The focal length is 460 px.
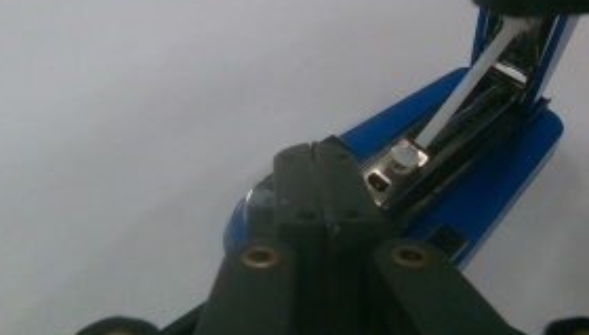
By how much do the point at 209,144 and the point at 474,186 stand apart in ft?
0.294

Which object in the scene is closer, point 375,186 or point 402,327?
point 402,327

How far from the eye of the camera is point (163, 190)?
0.147 m

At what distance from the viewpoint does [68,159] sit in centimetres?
14.8

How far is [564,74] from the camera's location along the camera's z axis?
222 millimetres

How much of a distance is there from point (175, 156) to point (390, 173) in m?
0.078

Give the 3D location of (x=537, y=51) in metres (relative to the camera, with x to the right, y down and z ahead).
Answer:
(0.079, -0.038, 0.152)

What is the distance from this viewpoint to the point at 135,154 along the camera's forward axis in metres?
0.154

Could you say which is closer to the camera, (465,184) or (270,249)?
(270,249)

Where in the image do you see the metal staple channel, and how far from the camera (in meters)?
(470,129), 0.145 meters

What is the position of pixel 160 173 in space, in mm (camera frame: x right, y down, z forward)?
(-45, 2, 151)

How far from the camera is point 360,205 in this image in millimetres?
85

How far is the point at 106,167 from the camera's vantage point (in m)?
0.149

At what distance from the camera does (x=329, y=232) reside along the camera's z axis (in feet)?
0.266

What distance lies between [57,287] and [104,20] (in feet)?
0.413

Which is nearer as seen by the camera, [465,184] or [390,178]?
[390,178]

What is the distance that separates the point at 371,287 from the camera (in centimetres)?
7.3
